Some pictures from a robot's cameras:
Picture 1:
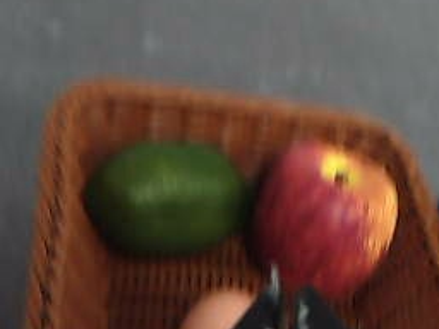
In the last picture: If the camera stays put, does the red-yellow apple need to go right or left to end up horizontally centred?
Left
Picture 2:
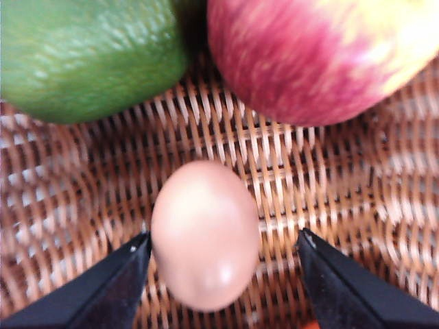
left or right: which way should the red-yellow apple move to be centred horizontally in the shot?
Left
